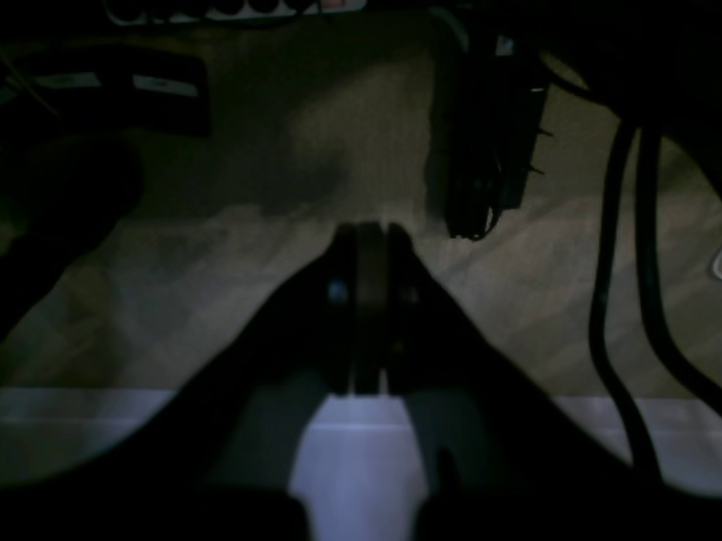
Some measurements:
Q: camera distance: pixel (335, 80) less than pixel (111, 288)? True or false?
A: true
Q: Is the distance from the camera to pixel (69, 433) greater than the distance to pixel (552, 291)? True or false?
A: true
Q: How far does pixel (241, 92) lie from the point of view of this shot? Roughly is fine. Don't use digits.
A: fifty-three centimetres
Q: Range to pixel (331, 89)? Roughly is fine. Don't use digits.
A: fifty-two centimetres
Q: Give me the range from the camera to pixel (386, 128). Roughly is fine. Don't use digits.
A: fifty-five centimetres
